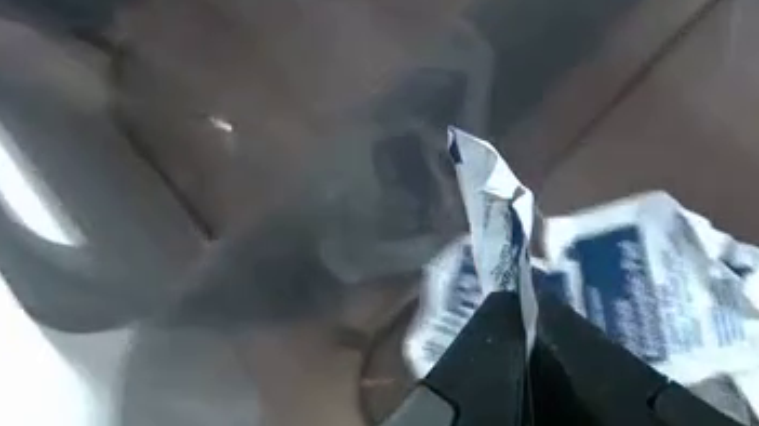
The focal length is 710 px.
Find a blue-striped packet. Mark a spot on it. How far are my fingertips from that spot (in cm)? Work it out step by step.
Where the fingertips would meet: pixel (538, 329), depth ≈ 10.9 cm
Blue-striped packet: pixel (634, 249), depth ≈ 17.6 cm
Forward = object depth − fingertip depth = 17.6 − 10.9 = 6.7 cm
Right of the fingertips ≈ 3.1 cm
Down from the fingertips ≈ -0.8 cm
Total distance = √(forward² + right² + down²) = √(6.7² + 3.1² + (-0.8)²) = 7.4 cm
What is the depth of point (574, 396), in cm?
7.5
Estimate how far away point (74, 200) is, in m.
0.178
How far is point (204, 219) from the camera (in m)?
0.219
